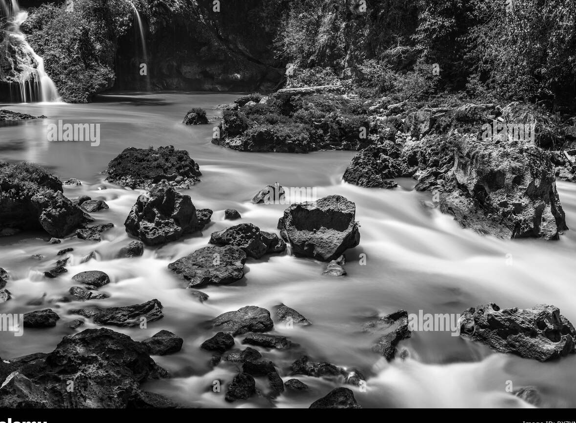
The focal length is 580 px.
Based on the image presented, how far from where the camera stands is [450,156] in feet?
42.3

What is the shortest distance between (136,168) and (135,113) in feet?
35.3

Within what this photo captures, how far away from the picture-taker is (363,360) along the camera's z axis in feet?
20.4

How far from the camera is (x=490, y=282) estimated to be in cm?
844

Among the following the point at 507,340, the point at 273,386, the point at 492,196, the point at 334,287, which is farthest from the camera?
the point at 492,196

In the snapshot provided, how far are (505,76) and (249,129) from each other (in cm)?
791

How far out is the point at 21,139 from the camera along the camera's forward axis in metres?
16.2

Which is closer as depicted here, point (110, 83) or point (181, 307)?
point (181, 307)

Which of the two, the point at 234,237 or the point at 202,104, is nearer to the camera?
the point at 234,237

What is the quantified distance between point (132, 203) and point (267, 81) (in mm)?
26801

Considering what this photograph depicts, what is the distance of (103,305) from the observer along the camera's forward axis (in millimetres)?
7259

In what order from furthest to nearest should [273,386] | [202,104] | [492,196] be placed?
[202,104]
[492,196]
[273,386]

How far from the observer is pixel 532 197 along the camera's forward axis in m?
10.1

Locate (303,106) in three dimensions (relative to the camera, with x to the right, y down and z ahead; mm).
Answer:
(476, -3289, 18263)

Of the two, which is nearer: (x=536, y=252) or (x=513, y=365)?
(x=513, y=365)

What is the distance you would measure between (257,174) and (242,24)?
2632 cm

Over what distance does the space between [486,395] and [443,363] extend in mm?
653

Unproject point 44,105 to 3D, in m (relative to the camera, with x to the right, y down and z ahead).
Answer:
(-9.96, -4.32, 23.82)

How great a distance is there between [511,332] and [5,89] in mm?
23465

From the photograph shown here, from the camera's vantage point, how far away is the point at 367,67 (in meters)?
22.8

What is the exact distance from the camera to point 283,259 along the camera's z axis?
29.8ft

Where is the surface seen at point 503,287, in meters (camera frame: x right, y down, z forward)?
(3.09, 1.10, 8.29)
